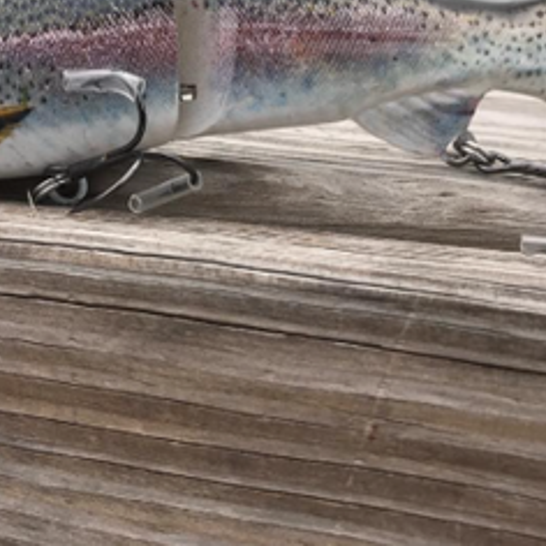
the anal fin at <422, 121> depth from viewpoint: 0.301 meters
the anal fin at <422, 121> measured width: 0.012 meters
range to the fishing lure: 0.287 meters
